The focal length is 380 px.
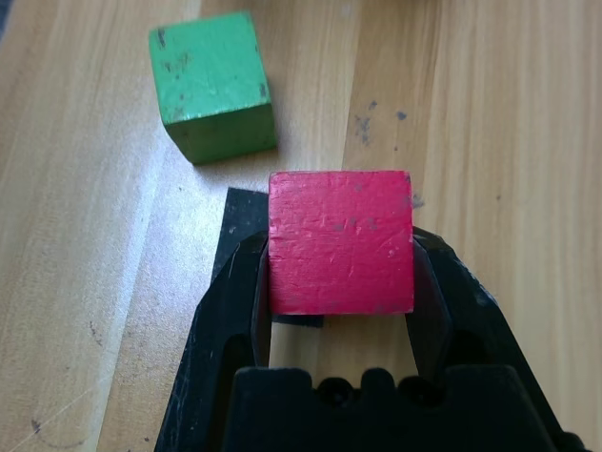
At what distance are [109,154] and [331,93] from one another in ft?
0.344

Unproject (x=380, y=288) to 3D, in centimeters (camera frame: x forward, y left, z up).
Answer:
(10.2, -2.2, -1.7)

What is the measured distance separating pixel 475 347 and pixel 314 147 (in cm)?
11.4

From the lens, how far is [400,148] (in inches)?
6.76

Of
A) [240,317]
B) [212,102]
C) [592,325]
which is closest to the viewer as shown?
[240,317]

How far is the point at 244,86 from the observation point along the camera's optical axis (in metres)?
0.133

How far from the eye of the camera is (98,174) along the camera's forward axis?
0.534 ft

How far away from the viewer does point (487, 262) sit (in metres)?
0.161

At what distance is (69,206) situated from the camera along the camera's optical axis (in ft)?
0.522

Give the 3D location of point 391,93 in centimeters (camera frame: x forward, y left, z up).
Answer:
(17.8, -4.3, 6.3)

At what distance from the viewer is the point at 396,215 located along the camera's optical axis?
0.345ft

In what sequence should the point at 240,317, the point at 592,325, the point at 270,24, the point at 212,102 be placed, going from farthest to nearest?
the point at 270,24
the point at 592,325
the point at 212,102
the point at 240,317

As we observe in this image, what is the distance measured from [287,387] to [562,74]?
0.677 ft

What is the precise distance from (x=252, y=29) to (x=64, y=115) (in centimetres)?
9.8

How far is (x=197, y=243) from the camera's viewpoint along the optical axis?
15.8 centimetres

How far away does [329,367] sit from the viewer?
15.0 centimetres

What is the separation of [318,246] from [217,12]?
143 millimetres

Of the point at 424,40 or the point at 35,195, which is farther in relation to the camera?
the point at 424,40

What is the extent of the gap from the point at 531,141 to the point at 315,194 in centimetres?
12.8

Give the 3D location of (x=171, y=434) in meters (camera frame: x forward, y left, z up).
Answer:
(0.061, 0.021, -0.035)

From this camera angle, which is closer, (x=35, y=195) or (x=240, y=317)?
(x=240, y=317)

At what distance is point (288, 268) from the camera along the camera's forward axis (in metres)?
0.105

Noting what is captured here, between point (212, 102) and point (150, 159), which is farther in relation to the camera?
point (150, 159)
